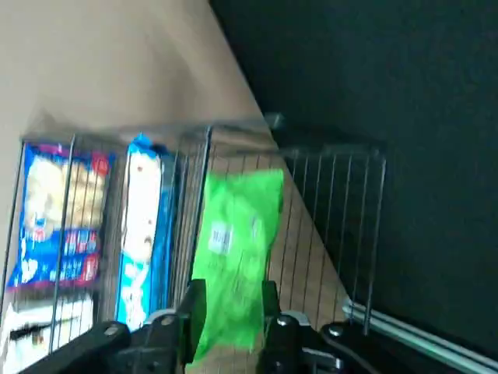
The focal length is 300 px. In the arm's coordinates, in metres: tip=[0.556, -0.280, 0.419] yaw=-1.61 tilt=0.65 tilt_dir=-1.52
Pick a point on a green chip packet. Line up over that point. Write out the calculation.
Green chip packet: at (237, 273)
Going straight down, the gripper lands at: (196, 272)
Offset right in the image ≈ 0.015 m
Offset up in the image ≈ 0.003 m
Image right, in the arm's axes = (cos(yaw), sin(yaw)) = (cos(-1.61), sin(-1.61)) = (-0.039, -0.999)
Image up, in the arm's axes = (-sin(yaw), cos(yaw)) = (0.999, -0.039)
Move = offset right · image right + offset up · image up = 0.015 · (-0.039, -0.999) + 0.003 · (0.999, -0.039) = (0.002, -0.015) m
Target = tip + move = (0.556, -0.280) + (0.002, -0.015) = (0.558, -0.295) m
Length of the move = √(0.002² + (-0.015)²) = 0.015 m
Lined up before the move (within 0.02 m)? 0.015 < 0.02, so yes
